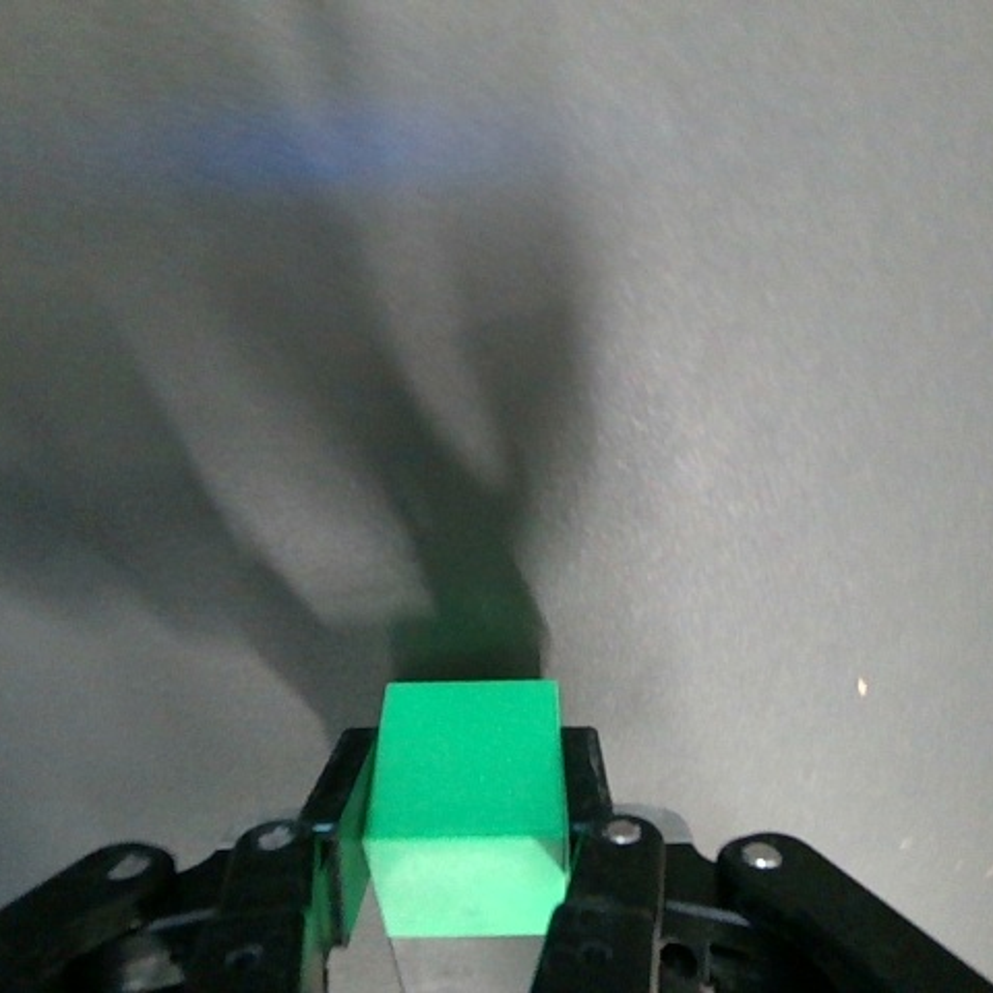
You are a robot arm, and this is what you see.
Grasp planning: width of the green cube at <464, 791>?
roughly 0.033 m
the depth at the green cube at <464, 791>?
roughly 0.136 m
